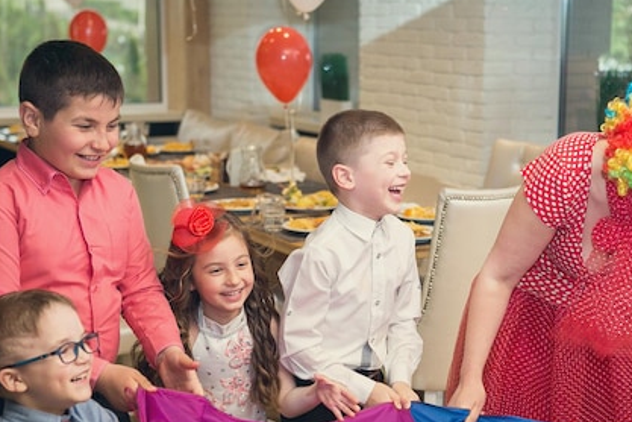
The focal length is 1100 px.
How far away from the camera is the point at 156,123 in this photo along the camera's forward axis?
10225 mm

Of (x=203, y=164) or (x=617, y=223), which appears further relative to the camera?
(x=203, y=164)

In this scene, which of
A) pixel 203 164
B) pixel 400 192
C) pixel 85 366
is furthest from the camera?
pixel 203 164

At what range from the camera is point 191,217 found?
2.57 m

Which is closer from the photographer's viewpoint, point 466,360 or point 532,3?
point 466,360

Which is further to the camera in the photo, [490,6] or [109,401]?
[490,6]

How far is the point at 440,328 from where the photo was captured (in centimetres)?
377

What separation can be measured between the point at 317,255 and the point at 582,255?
60 cm

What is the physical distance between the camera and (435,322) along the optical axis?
3.76 metres

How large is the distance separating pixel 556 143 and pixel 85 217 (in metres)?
1.02

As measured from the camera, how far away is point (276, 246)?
4.29 meters

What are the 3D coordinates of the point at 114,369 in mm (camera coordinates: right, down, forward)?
(-399, 314, 2192)

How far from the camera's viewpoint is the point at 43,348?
200 centimetres

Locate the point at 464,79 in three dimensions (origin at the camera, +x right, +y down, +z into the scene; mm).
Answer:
(916, -808, 6753)

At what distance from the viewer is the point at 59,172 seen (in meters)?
2.28

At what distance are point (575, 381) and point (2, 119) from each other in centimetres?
808

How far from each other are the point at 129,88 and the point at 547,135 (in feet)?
16.2

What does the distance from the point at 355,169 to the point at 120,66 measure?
8168 mm

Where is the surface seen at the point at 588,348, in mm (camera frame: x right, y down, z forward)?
(643, 323, 2552)

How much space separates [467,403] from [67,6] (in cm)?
842

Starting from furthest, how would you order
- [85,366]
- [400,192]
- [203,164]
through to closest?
[203,164], [400,192], [85,366]

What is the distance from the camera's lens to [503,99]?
666cm

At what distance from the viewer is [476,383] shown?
233 centimetres
